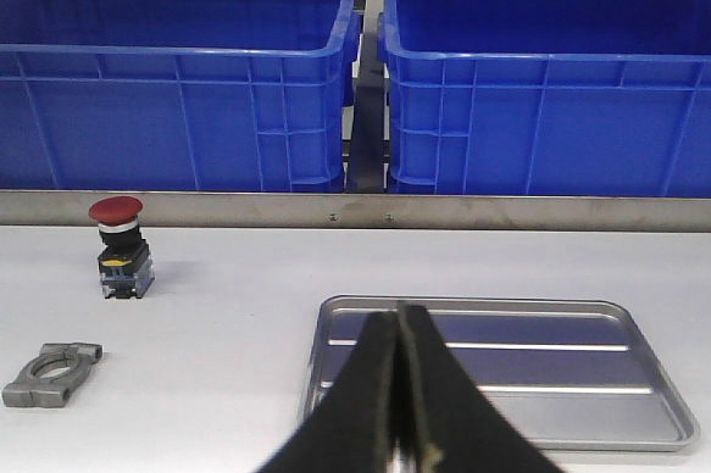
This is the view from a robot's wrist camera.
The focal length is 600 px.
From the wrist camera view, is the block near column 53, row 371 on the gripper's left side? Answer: Yes
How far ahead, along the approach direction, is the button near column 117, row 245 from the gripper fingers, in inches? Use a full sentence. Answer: In the gripper's forward direction, the gap from the tips to the button near column 117, row 245 measures 12.8 in.
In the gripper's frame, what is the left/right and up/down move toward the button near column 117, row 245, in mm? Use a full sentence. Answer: To line the gripper up with the button near column 117, row 245 in its own frame, it should move 214 mm to the left and 134 mm down.
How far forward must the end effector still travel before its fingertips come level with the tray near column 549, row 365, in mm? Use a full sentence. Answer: Looking down the gripper's axis, the fingertips are behind the tray near column 549, row 365 by 249 mm.
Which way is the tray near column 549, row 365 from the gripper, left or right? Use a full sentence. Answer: The tray near column 549, row 365 lies to the gripper's right.
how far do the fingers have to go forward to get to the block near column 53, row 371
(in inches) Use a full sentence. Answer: The along-axis distance from the fingertips to the block near column 53, row 371 works out to 9.3 in.
